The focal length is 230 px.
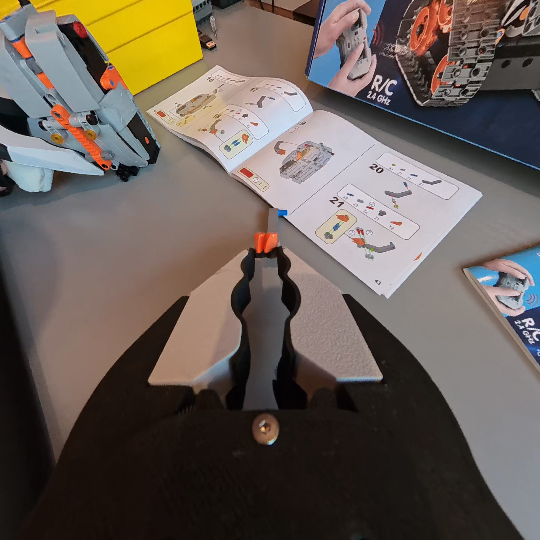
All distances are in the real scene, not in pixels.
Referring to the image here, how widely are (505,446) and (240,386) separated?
147 mm

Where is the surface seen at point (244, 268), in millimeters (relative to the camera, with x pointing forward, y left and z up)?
(118, 13, 1)

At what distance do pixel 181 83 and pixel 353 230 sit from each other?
0.332 metres

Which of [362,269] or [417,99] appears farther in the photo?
[417,99]

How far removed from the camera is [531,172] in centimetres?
18.8

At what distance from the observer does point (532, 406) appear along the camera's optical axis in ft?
0.412

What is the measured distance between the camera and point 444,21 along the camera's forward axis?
16.3 cm

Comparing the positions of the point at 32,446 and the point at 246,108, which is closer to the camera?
the point at 32,446

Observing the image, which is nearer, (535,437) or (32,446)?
(535,437)

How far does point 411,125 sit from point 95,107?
0.937 feet

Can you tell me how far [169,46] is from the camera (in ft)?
1.019

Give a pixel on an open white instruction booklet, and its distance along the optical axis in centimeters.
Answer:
(321, 175), 21.1 centimeters

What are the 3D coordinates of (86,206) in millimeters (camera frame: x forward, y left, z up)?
(242, 195, 67)

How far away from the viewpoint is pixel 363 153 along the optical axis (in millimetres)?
217

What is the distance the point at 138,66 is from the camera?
1.002 feet

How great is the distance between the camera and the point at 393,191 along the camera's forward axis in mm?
197

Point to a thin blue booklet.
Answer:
(512, 298)

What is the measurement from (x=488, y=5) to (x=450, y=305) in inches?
7.65

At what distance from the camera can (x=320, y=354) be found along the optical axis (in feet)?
0.232
